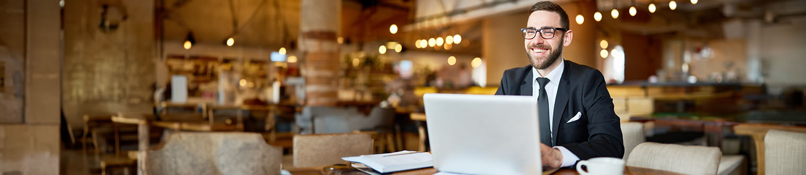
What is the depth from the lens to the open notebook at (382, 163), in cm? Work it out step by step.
Edge pixels: (350, 162), (431, 153)
Actual size across the line of sight ≈ 25.8 cm
Size in the image = √((431 - 350)² + (162 - 153)²) = 81 px
Focal length ≈ 500 px
Depth = focal length · actual size / size in the image = 500 · 25.8 / 81 = 159.3 cm
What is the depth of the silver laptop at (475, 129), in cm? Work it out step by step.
Edge pixels: (428, 133), (539, 133)
Actual size across the line of sight ≈ 27.8 cm
Size in the image = 539 - 428 = 111 px
Depth = focal length · actual size / size in the image = 500 · 27.8 / 111 = 125.2 cm
